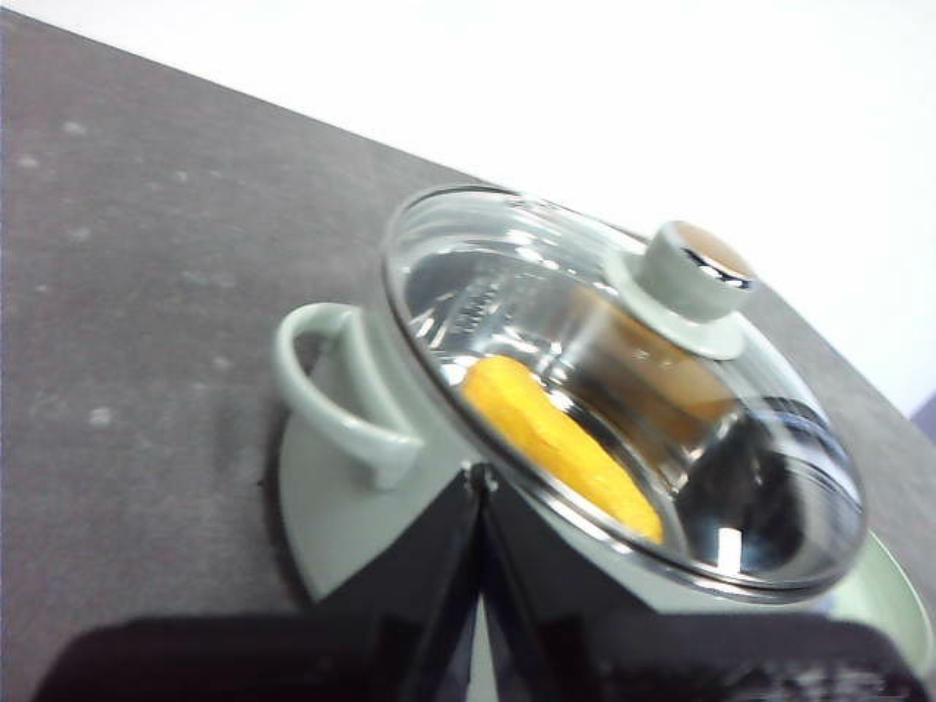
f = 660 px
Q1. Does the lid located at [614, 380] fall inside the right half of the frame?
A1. yes

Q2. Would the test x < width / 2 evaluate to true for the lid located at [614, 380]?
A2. no

